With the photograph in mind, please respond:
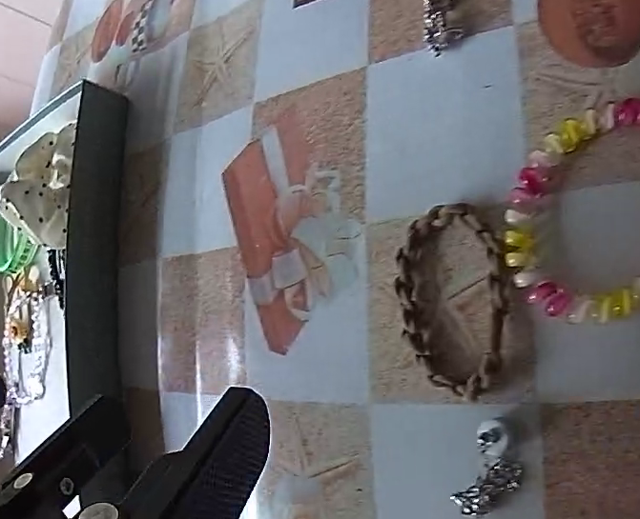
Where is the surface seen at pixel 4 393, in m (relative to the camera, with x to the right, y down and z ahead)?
(-0.154, 0.062, 0.245)

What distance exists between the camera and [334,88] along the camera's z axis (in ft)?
0.789

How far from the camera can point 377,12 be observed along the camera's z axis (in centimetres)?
23.3

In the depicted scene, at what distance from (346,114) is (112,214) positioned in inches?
6.60

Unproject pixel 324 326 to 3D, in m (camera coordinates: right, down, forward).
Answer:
(0.001, 0.025, 0.226)

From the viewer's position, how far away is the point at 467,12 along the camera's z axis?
20.5 centimetres

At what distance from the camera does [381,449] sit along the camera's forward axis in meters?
0.204

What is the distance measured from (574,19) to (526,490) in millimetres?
161

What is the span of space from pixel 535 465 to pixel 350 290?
0.304ft

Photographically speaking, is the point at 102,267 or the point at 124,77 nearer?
the point at 102,267

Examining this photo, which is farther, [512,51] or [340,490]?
[340,490]

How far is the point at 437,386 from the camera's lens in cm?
18.9

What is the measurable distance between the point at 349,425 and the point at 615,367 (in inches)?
3.95

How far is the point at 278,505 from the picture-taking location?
0.232 metres

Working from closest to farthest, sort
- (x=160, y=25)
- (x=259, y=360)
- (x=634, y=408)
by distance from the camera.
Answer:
1. (x=634, y=408)
2. (x=259, y=360)
3. (x=160, y=25)

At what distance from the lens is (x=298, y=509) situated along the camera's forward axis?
0.737 ft

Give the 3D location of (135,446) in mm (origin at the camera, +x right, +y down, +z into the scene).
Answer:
(-104, 99, 299)

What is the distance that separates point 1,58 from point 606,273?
139.2cm

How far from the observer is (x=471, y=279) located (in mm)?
189

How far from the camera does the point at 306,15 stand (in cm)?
25.9

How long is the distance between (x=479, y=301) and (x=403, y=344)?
3.2 cm

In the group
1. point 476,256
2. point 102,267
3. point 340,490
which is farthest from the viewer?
point 102,267

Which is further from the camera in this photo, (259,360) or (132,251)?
(132,251)
